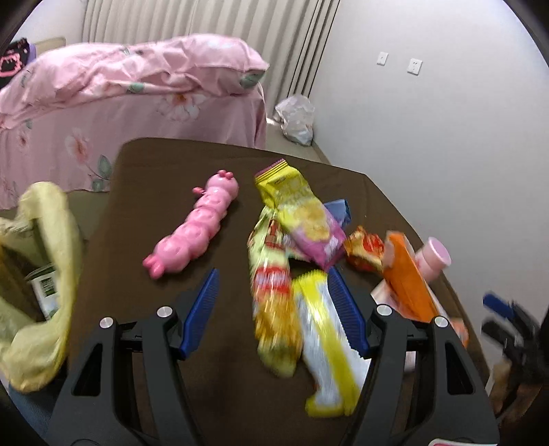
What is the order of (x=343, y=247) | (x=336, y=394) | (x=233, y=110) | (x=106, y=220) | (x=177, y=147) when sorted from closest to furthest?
(x=336, y=394)
(x=106, y=220)
(x=343, y=247)
(x=177, y=147)
(x=233, y=110)

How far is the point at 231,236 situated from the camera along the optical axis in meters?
0.206

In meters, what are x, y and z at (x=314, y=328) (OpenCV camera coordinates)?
(0.030, 0.077, 0.132)

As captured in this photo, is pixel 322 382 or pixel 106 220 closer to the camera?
pixel 322 382

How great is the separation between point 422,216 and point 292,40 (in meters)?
1.989

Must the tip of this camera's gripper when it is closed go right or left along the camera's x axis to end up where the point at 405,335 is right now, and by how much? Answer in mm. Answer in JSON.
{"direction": "right", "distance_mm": 46}

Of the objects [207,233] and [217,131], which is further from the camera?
[217,131]

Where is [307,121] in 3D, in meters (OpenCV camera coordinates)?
(0.308, -0.846, 1.689)

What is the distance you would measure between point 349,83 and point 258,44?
1.036 m

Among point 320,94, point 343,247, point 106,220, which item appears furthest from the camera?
point 320,94

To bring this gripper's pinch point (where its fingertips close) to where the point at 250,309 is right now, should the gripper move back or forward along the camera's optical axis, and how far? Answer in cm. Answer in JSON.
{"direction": "forward", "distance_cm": 2.5}

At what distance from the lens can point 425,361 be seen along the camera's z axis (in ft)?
0.155

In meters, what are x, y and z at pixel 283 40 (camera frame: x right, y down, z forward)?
(0.108, -1.764, 1.535)

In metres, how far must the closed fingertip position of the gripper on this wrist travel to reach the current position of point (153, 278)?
0.094

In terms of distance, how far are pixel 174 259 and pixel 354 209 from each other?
0.944 ft

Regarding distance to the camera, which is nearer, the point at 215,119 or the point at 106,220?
the point at 106,220

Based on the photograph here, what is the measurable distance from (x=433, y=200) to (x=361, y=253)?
752 millimetres

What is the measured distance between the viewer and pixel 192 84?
1.144ft

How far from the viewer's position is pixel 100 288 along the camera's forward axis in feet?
0.387

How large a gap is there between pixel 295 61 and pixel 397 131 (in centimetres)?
146.7

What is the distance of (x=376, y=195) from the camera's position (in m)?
0.425

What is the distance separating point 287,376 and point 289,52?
2342 mm

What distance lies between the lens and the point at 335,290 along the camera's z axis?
3.84 inches

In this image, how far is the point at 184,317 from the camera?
7.1 centimetres

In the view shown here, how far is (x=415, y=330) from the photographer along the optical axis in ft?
0.197

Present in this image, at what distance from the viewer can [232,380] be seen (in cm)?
10.8

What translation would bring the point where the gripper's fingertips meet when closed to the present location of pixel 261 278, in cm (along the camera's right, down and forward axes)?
(-0.8, 0.8, 1.6)
